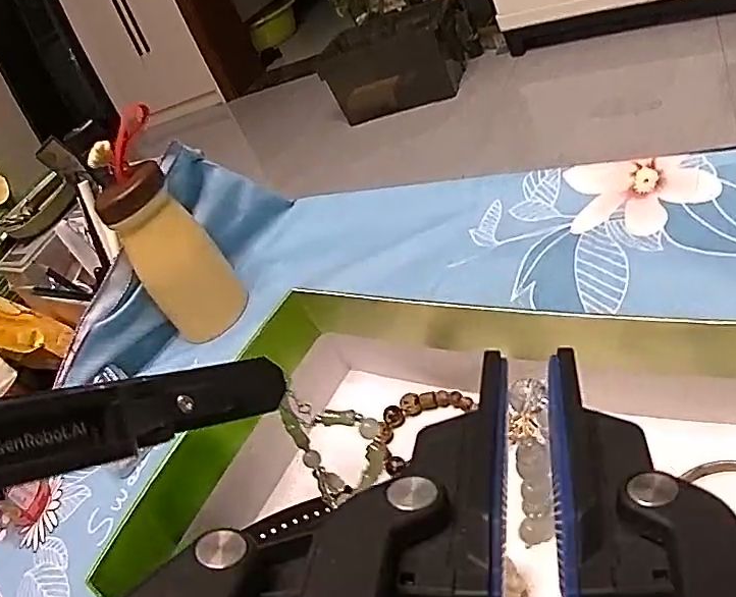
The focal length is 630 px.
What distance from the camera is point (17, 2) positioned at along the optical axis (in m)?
3.175

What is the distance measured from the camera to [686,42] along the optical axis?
138.5cm

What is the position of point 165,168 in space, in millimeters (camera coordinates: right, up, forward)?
(-174, 101, 502)

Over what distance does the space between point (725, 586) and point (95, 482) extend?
468 mm

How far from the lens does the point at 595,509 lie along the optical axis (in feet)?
0.256

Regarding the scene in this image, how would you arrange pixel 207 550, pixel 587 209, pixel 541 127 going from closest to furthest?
pixel 207 550 < pixel 587 209 < pixel 541 127

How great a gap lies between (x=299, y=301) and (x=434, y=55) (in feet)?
4.820

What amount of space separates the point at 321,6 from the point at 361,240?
10.725 ft

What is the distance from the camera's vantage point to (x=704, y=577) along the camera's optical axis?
0.197ft

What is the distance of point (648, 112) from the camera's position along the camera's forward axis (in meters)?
1.247

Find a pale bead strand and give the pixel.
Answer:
(532, 500)

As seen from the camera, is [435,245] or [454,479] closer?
[454,479]

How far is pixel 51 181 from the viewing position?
65.4 centimetres

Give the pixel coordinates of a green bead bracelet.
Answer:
(328, 444)

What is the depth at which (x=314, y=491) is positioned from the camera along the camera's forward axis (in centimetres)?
34.1

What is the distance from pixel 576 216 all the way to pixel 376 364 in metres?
0.170

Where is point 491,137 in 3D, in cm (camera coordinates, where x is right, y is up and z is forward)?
(29.6, 39.2, 146.7)

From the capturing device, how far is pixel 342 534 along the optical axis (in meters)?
0.078

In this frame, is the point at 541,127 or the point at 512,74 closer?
the point at 541,127
